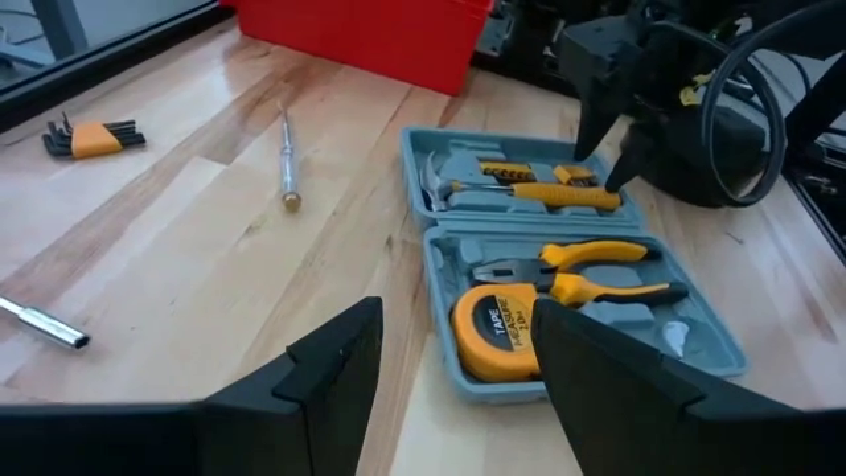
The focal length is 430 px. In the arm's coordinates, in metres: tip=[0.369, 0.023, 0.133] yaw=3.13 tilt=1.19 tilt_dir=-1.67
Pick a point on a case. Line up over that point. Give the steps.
Case: at (495, 226)
Going straight down, the gripper lands: below the image
Offset right in the image ≈ 0.065 m
Offset up in the image ≈ 0.175 m
Image right, in the arm's axes = (cos(yaw), sin(yaw)) = (cos(3.13), sin(3.13)) = (-1.000, 0.012)
Image up, in the arm's axes = (-sin(yaw), cos(yaw)) = (-0.012, -1.000)
Move = offset right · image right + offset up · image up = 0.065 · (-1.000, 0.012) + 0.175 · (-0.012, -1.000) = (-0.067, -0.174) m
Goal = tip + move = (0.369, 0.023) + (-0.067, -0.174) = (0.302, -0.151) m
Length of the move = √((-0.067)² + (-0.174)²) = 0.186 m
Already lined up (within 0.02 m)? 0.186 ≥ 0.02, so no
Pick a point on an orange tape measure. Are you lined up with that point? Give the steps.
Orange tape measure: at (492, 315)
Going straight down, the gripper lands: below the image
Offset right in the image ≈ 0.053 m
Offset up in the image ≈ 0.091 m
Image right, in the arm's axes = (cos(yaw), sin(yaw)) = (cos(3.13), sin(3.13)) = (-1.000, 0.012)
Image up, in the arm's axes = (-sin(yaw), cos(yaw)) = (-0.012, -1.000)
Move = offset right · image right + offset up · image up = 0.053 · (-1.000, 0.012) + 0.091 · (-0.012, -1.000) = (-0.054, -0.090) m
Goal = tip + move = (0.369, 0.023) + (-0.054, -0.090) = (0.315, -0.067) m
Length of the move = √((-0.054)² + (-0.090)²) = 0.105 m
Lined up (within 0.02 m)? 0.105 ≥ 0.02, so no
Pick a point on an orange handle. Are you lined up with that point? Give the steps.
Orange handle: at (559, 196)
Going straight down, the gripper lands: below the image
Offset right in the image ≈ 0.128 m
Offset up in the image ≈ 0.228 m
Image right, in the arm's axes = (cos(yaw), sin(yaw)) = (cos(3.13), sin(3.13)) = (-1.000, 0.012)
Image up, in the arm's axes = (-sin(yaw), cos(yaw)) = (-0.012, -1.000)
Move = offset right · image right + offset up · image up = 0.128 · (-1.000, 0.012) + 0.228 · (-0.012, -1.000) = (-0.131, -0.226) m
Goal = tip + move = (0.369, 0.023) + (-0.131, -0.226) = (0.238, -0.203) m
Length of the move = √((-0.131)² + (-0.226)²) = 0.261 m
Lined up (within 0.02 m)? 0.261 ≥ 0.02, so no
